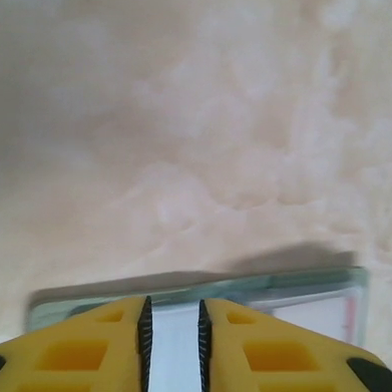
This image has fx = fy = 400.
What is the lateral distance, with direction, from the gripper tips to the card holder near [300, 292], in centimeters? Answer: 5.2 right
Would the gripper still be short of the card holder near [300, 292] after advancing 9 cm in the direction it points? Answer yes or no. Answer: no
